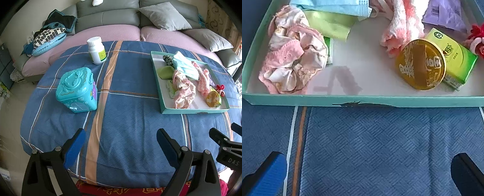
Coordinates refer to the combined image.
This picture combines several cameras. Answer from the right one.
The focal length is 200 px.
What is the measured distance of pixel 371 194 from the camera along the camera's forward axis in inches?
6.14

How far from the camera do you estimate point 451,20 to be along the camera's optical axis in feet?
0.738

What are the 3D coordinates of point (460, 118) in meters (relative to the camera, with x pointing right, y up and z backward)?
(0.101, -0.021, -0.185)

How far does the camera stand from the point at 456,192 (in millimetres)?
151

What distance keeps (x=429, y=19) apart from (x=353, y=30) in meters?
0.098

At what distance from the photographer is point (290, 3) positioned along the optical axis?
18.8cm

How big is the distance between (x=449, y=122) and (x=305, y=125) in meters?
0.143

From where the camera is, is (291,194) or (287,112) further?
(287,112)

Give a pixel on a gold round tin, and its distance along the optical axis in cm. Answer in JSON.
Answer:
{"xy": [420, 64], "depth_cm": 18.2}

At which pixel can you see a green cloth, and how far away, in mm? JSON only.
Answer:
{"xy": [332, 23], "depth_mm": 201}

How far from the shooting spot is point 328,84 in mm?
208

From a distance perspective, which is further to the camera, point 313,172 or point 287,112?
point 287,112

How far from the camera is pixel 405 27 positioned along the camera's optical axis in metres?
0.192

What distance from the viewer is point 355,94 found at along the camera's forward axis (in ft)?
0.663

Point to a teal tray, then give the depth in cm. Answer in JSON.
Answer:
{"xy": [373, 101], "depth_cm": 17.7}

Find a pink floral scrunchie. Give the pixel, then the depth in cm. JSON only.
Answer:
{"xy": [293, 54], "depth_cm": 17.0}

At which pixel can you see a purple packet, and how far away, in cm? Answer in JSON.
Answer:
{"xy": [445, 11], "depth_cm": 22.7}

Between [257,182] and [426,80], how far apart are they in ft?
0.546

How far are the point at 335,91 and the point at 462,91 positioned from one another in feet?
0.453

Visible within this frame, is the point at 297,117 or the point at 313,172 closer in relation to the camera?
the point at 313,172

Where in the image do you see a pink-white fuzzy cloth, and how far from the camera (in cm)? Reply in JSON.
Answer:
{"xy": [404, 14], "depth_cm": 19.3}

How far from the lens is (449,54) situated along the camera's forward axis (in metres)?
0.191

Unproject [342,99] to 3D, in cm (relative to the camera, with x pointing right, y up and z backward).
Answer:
(-1.9, -0.1, -17.7)
